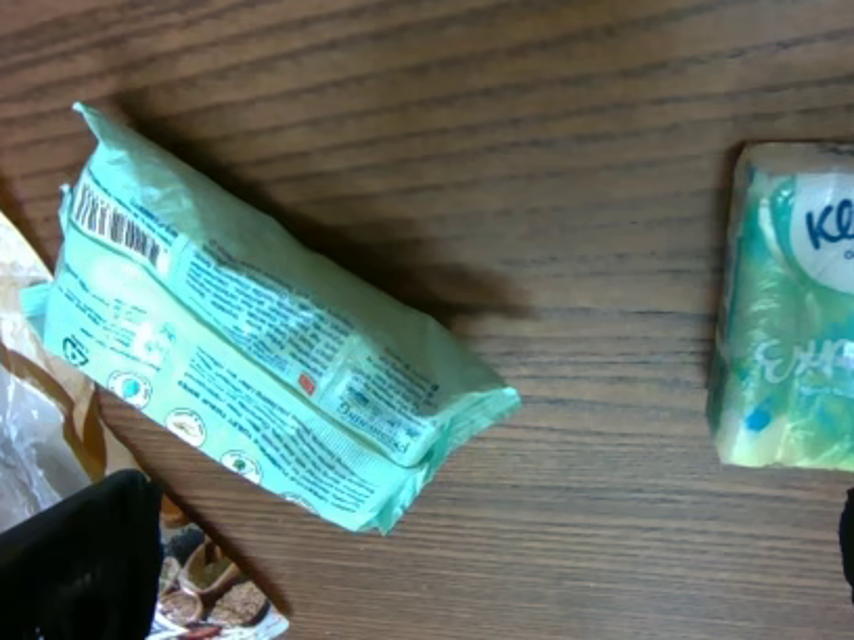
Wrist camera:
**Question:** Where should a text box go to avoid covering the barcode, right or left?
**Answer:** right

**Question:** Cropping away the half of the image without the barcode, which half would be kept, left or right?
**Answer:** left

